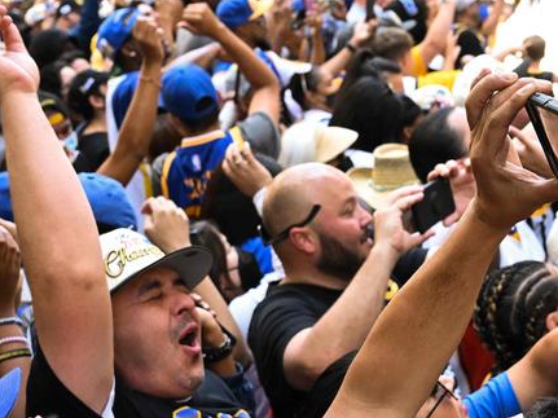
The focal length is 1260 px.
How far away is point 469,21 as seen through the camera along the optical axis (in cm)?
1192

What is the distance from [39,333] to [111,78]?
6149 mm

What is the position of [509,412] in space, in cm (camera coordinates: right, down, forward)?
(60, 53, 322)

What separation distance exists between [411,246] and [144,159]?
2715 millimetres

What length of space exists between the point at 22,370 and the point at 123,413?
39cm

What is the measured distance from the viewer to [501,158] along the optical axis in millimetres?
2304

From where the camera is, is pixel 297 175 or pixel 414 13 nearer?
pixel 297 175

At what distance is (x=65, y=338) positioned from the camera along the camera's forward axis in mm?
3076

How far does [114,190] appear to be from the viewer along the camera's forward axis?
4.90 m

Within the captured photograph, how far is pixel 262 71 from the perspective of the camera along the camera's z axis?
7.49 metres

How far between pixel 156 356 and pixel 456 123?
2116mm

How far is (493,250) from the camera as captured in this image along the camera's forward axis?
243cm

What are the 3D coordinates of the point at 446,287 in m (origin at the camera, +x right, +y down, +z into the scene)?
(0.33, 0.16, 2.49)

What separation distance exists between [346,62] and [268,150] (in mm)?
2625

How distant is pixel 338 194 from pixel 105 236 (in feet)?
3.02

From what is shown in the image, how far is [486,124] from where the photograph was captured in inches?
89.8

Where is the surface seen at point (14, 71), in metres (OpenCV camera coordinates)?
(-0.67, -0.35, 3.39)

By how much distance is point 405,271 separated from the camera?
4.50 m

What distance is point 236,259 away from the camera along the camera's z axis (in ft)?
17.3
